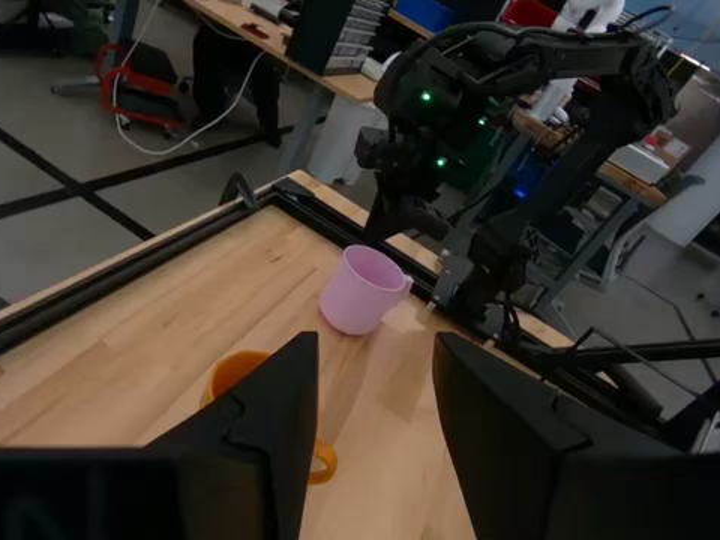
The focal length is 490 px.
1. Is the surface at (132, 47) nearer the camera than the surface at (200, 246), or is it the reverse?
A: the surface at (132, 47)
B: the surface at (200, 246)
B
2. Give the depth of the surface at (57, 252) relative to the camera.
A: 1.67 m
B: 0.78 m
A
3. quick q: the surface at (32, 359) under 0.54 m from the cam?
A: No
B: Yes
B
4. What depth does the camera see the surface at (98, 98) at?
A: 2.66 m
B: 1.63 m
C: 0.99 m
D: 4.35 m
A
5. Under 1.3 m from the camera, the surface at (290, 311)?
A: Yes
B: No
A
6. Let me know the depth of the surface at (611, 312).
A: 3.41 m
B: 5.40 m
A
